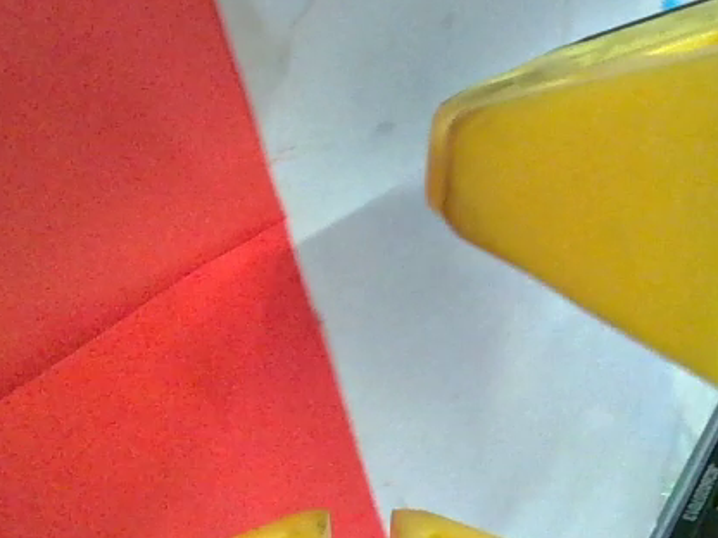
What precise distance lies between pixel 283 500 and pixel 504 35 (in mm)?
134

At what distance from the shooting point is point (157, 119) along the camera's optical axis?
0.365ft

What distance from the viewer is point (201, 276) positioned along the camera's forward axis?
119mm

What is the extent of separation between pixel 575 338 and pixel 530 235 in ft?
0.56

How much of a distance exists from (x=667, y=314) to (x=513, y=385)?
14.2cm

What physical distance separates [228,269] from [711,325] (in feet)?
0.27

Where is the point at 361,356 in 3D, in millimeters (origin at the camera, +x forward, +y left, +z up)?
(153, -1, -20)

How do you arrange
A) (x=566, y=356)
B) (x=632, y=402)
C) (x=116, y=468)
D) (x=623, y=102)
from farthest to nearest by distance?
(x=632, y=402) > (x=566, y=356) > (x=116, y=468) > (x=623, y=102)

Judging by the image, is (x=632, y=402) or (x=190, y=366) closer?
(x=190, y=366)

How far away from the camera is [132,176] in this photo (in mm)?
108

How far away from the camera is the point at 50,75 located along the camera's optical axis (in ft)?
0.32

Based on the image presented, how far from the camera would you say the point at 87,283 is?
0.341ft

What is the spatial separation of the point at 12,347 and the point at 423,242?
98 mm

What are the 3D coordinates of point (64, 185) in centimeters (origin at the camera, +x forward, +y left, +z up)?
(10.0, 4.4, 1.2)

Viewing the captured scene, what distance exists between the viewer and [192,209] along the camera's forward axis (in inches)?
4.62

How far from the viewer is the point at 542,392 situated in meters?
0.22

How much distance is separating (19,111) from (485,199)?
6.6 centimetres

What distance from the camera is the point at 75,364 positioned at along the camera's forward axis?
103 millimetres

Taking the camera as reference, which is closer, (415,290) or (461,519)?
(415,290)

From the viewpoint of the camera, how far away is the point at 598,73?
0.07 metres

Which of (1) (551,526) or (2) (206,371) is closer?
(2) (206,371)

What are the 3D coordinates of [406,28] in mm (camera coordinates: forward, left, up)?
(157, -11, 55)

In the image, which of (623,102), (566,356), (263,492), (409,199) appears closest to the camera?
(623,102)
